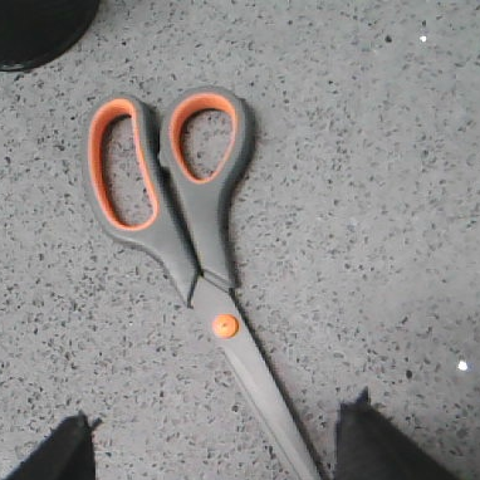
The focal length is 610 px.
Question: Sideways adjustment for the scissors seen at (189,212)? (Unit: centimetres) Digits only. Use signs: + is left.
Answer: 1.1

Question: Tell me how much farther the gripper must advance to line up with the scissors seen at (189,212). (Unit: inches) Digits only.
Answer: 6.2

